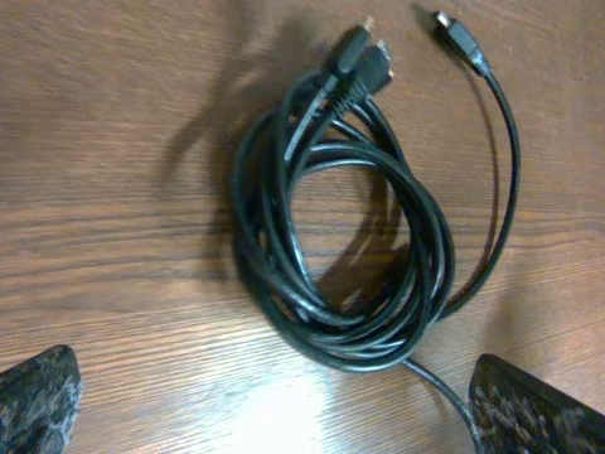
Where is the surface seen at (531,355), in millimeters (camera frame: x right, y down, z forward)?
(172, 97, 315)

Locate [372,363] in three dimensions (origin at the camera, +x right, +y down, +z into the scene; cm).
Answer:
(3.3, 6.4, 19.3)

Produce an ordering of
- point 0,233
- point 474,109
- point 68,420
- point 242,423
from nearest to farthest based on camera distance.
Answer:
point 68,420, point 0,233, point 242,423, point 474,109

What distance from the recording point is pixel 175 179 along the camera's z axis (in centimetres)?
16.8

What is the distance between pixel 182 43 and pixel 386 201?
5.28 inches

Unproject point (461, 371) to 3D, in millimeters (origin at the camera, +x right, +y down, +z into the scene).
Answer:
(103, 93, 268)

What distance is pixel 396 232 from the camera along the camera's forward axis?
24.0 cm

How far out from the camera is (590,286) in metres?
0.374

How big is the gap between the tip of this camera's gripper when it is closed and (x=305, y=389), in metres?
0.114

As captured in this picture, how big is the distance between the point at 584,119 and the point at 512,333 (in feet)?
0.728

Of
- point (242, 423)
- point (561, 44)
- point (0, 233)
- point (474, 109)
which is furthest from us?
point (561, 44)

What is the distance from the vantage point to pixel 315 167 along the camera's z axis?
0.201 meters

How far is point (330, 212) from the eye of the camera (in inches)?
8.39

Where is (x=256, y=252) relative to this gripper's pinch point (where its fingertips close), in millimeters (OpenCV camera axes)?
(-14, -23, 75)

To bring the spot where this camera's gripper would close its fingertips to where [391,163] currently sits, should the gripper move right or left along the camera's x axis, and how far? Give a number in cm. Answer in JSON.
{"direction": "right", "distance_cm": 5.0}

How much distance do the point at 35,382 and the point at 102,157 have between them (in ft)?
0.326

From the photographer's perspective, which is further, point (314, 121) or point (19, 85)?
point (314, 121)

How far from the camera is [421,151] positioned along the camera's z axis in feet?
0.837

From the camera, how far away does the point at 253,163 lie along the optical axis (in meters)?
0.184

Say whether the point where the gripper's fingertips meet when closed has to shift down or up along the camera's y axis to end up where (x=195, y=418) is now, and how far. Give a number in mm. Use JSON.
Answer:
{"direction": "down", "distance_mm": 46}

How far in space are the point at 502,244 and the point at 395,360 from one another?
14.2cm

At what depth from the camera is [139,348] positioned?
0.515 ft

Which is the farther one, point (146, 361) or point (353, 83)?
point (353, 83)

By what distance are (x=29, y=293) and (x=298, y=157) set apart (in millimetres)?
114

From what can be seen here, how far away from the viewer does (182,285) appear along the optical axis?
0.550 ft

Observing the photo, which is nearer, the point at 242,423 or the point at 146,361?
the point at 146,361
